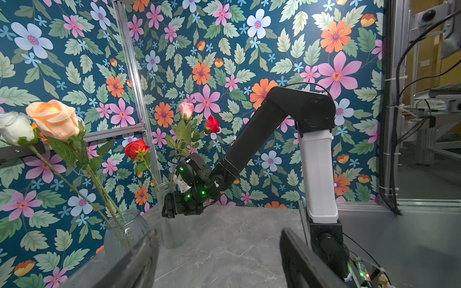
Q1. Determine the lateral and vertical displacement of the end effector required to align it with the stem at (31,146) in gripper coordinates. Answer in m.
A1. left by 0.372 m and down by 0.055 m

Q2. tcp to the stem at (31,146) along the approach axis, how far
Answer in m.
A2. 0.226 m

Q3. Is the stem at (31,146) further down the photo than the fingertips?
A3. no

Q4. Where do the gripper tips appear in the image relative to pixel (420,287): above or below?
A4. above

